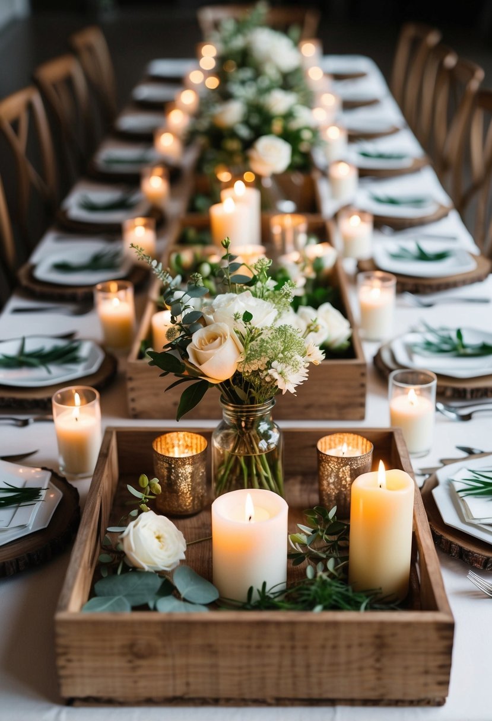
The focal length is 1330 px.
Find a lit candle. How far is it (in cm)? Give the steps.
Location: (381, 531)
Endpoints: (381, 462), (381, 595)
Span in the image = 595 - 462 = 133 px
Real span ~ 13.1 cm
Depth = focal length * real span / span in the image = 1330 * 13.1 / 133 = 131.0 cm
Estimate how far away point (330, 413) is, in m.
1.730
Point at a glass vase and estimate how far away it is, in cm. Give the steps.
Location: (247, 449)
Endpoints: (247, 405), (247, 487)
Span in the image = 487 - 405 = 82 px
Real span ~ 8.9 cm
Depth = focal length * real span / span in the image = 1330 * 8.9 / 82 = 144.4 cm
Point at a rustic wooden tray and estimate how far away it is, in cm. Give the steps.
Location: (248, 635)
Endpoints: (60, 597), (450, 632)
Span in the image = sqrt((450 - 60)**2 + (632 - 597)**2) = 392 px
Real span ~ 35.9 cm
Depth = focal length * real span / span in the image = 1330 * 35.9 / 392 = 121.8 cm
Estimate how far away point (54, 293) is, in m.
2.167
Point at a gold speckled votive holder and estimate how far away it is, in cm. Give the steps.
Location: (180, 472)
Endpoints: (179, 430), (181, 514)
Span in the image = sqrt((181 - 179)**2 + (514 - 430)**2) = 84 px
Real span ~ 9.4 cm
Depth = focal length * real span / span in the image = 1330 * 9.4 / 84 = 148.8 cm
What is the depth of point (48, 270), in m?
2.252
